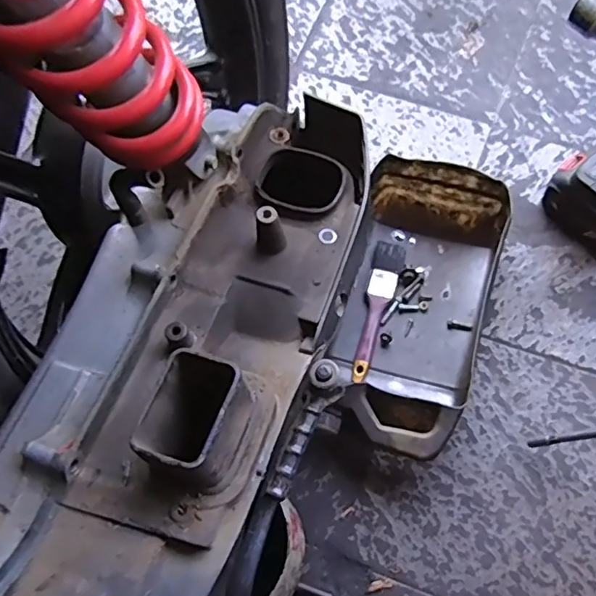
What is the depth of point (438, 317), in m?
0.59
